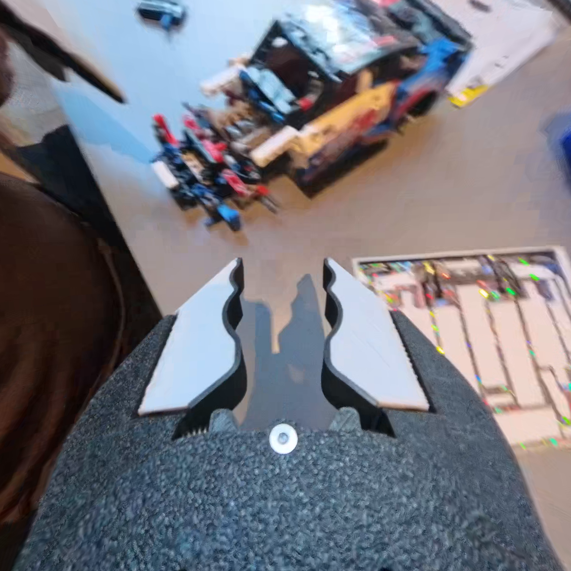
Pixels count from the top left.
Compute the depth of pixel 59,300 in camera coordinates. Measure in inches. About 8.2 inches.
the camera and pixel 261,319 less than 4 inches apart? No.
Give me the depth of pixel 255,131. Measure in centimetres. About 19.0 centimetres.
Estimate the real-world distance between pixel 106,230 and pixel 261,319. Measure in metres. About 0.242 metres.
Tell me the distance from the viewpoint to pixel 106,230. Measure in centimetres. About 29.2 centimetres.
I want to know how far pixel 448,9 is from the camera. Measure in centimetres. About 28.7 centimetres.
